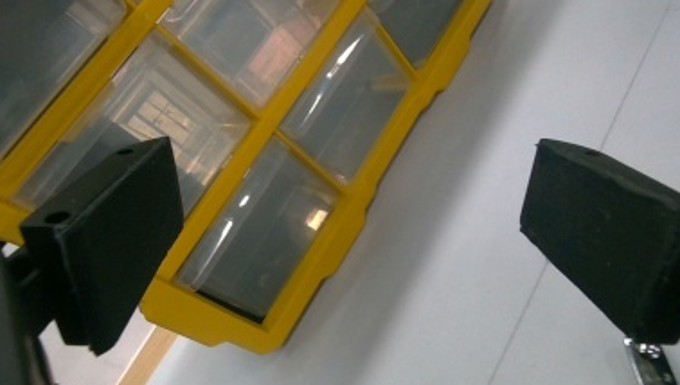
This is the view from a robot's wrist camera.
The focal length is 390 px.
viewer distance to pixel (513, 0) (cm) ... 36.4
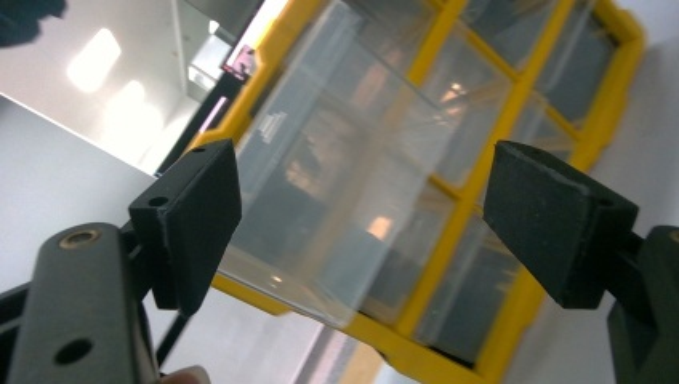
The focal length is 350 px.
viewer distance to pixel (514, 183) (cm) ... 9.6
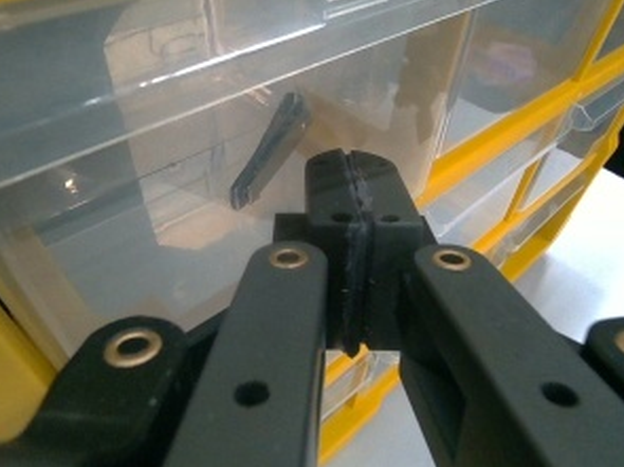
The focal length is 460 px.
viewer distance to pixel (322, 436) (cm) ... 28.1
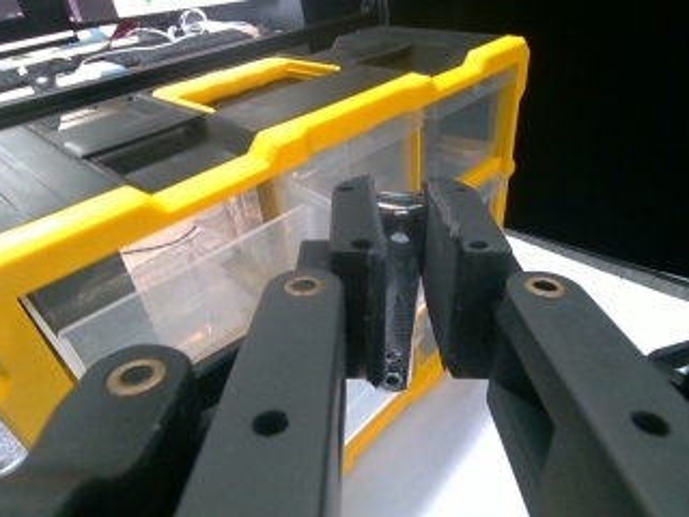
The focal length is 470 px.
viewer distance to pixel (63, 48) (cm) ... 141.7
